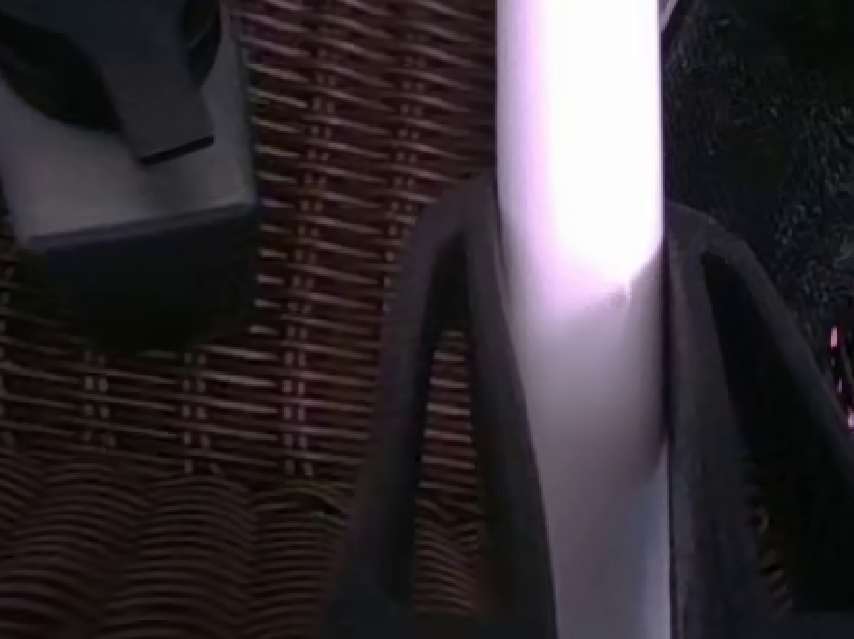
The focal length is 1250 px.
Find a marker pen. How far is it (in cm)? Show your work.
Location: (580, 55)
Endpoints: (499, 200), (661, 196)
Apparent size = √((661 − 499)² + (200 − 196)²) = 162 px
Actual size ≈ 2.0 cm
Depth = focal length × actual size / apparent size = 1250 × 2.0 / 162 = 15.4 cm
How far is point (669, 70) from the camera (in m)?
0.232
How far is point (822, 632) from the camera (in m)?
0.104
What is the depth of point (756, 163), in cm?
23.5
